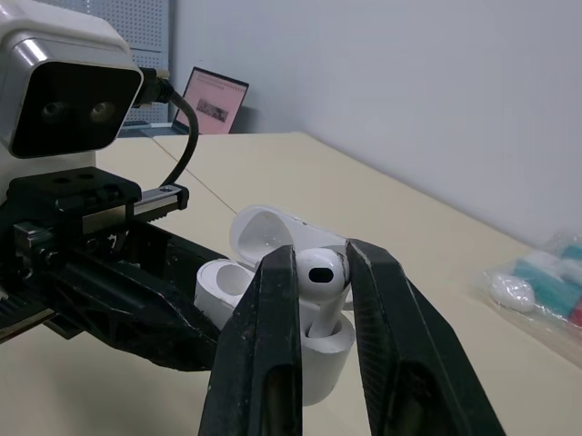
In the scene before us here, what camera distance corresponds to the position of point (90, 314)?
10.8 centimetres

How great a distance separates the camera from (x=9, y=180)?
0.397 feet

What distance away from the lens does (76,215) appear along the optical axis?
118mm

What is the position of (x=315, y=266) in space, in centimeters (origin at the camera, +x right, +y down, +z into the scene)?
(0.6, 1.2, 9.3)

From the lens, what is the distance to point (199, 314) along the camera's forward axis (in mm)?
100

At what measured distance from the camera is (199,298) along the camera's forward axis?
10.3 cm

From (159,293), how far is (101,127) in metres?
0.071

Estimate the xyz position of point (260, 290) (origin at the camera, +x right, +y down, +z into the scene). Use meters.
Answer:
(-0.007, 0.014, 0.073)

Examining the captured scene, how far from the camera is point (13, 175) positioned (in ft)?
0.398

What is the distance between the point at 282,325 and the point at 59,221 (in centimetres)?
9.1

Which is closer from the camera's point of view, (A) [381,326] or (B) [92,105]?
(A) [381,326]

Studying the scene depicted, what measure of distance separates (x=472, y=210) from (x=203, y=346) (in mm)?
664

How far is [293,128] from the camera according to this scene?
0.948 meters

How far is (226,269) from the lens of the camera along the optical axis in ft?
0.365

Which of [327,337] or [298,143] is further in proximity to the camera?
[298,143]

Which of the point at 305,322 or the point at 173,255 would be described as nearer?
the point at 305,322

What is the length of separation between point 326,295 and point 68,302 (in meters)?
0.085

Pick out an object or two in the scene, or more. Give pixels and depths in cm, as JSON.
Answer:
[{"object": "white plastic earbud", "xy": [319, 272], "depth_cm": 9.3}]
